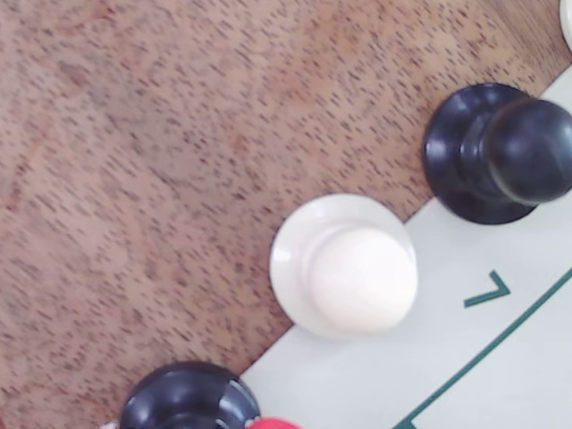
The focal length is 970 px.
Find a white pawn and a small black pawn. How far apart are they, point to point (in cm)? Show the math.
White pawn: at (340, 253), depth ≈ 11.5 cm
Small black pawn: at (502, 148), depth ≈ 9.4 cm
Offset in the image plane ≈ 1.7 cm
Depth offset = 11.5 − 9.4 = 2.1 cm
Total distance = √(offset in the image plane² + depth offset²) = √(1.7² + 2.1²) = 2.7 cm
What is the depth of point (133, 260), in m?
0.13
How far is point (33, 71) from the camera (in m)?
0.12
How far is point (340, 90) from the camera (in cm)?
12.1
